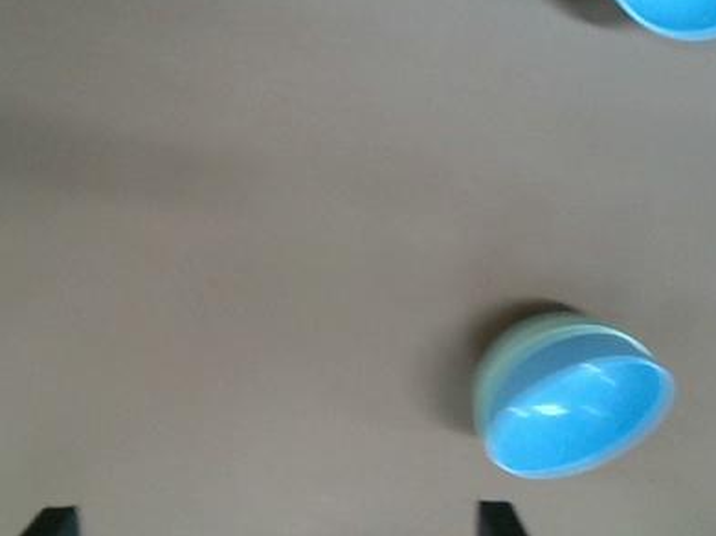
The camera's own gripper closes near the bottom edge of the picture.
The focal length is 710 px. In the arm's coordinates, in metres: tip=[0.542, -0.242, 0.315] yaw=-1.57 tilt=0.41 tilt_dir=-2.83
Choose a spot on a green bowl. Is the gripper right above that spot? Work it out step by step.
Green bowl: at (513, 362)
Where the gripper would land: (240, 119)
Offset right in the picture ~ 0.175 m
Offset up in the picture ~ -0.166 m
Picture right, in the arm's axes = (cos(yaw), sin(yaw)) = (cos(-1.57), sin(-1.57)) = (0.001, -1.000)
Picture up, in the arm's axes = (-sin(yaw), cos(yaw)) = (1.000, 0.001)
Move = offset right * picture right + offset up * picture up = 0.175 * (0.001, -1.000) + (-0.166) * (1.000, 0.001) = (-0.166, -0.175) m
Goal = tip + move = (0.542, -0.242) + (-0.166, -0.175) = (0.376, -0.417) m
Distance to move = sqrt((-0.166)**2 + (-0.175)**2) = 0.241 m
Lined up (within 0.02 m)? 0.241 >= 0.02, so no
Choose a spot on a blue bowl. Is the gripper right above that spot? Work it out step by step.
Blue bowl: at (579, 419)
Where the gripper would land: (240, 119)
Offset right in the picture ~ 0.239 m
Offset up in the picture ~ -0.232 m
Picture right, in the arm's axes = (cos(yaw), sin(yaw)) = (cos(-1.57), sin(-1.57)) = (0.001, -1.000)
Picture up, in the arm's axes = (-sin(yaw), cos(yaw)) = (1.000, 0.001)
Move = offset right * picture right + offset up * picture up = 0.239 * (0.001, -1.000) + (-0.232) * (1.000, 0.001) = (-0.232, -0.239) m
Goal = tip + move = (0.542, -0.242) + (-0.232, -0.239) = (0.310, -0.481) m
Distance to move = sqrt((-0.232)**2 + (-0.239)**2) = 0.333 m
Lined up (within 0.02 m)? 0.333 >= 0.02, so no
